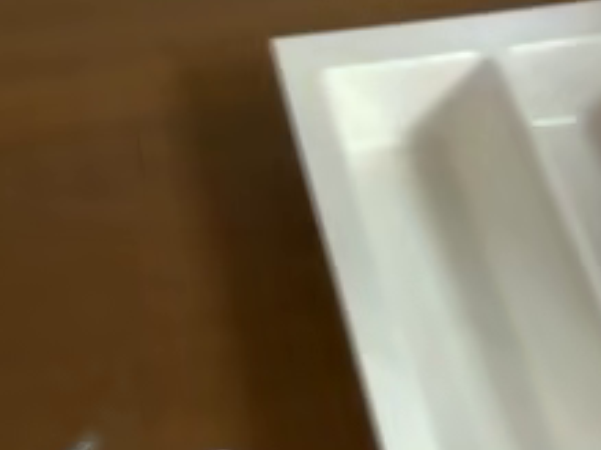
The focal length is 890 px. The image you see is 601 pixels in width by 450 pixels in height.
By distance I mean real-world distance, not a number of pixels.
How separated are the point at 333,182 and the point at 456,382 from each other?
0.308 ft

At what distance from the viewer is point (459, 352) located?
0.38 metres

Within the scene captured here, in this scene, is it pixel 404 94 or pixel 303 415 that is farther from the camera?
pixel 404 94

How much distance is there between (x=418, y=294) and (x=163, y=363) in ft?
0.36

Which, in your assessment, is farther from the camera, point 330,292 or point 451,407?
point 330,292

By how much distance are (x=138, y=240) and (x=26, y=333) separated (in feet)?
0.21

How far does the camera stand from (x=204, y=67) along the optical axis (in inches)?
17.51

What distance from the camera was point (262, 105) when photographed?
43.5cm

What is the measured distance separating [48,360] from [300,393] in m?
0.10

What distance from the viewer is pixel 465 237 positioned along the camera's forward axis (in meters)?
0.40

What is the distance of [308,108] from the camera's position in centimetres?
37.3

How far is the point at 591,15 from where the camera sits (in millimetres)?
413

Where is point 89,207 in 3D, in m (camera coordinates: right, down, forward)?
(-0.096, -0.008, 0.395)

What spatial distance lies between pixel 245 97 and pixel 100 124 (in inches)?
2.83

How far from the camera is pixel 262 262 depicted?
0.39 m

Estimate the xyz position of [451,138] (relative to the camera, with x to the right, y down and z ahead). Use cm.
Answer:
(6.4, -3.8, 41.3)

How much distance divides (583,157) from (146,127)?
19.9cm

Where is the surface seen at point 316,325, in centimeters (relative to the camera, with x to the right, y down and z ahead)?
(0.5, 4.2, 37.9)

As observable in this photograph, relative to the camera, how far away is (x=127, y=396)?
351mm

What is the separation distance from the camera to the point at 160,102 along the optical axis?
429 millimetres

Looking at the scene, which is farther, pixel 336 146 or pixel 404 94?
pixel 404 94
